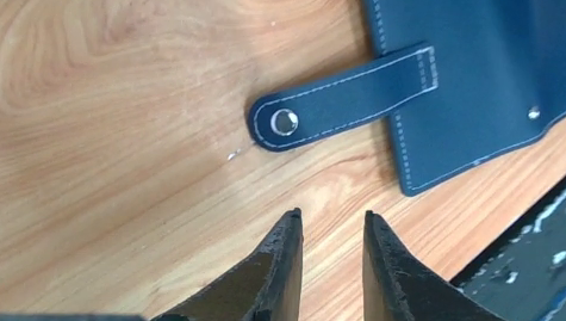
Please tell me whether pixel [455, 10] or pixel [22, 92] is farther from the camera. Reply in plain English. Pixel [455, 10] is deeper.
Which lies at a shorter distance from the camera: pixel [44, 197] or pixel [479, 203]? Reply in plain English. I'd say pixel [44, 197].
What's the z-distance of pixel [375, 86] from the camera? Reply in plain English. Around 19.7 cm.
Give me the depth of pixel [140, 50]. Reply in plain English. Looks like 16.9 cm.
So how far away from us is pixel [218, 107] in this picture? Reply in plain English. Maybe 18.4 cm.
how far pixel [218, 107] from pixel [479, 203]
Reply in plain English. 14.7 cm or so.
